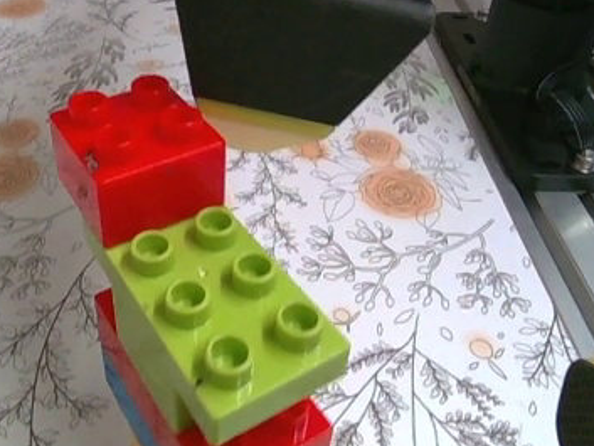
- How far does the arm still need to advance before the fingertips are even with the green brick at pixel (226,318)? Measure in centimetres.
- 3.5 cm.
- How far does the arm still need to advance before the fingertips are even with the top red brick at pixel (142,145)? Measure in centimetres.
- 6.3 cm.
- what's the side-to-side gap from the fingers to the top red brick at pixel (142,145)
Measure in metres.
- 0.021 m to the left.
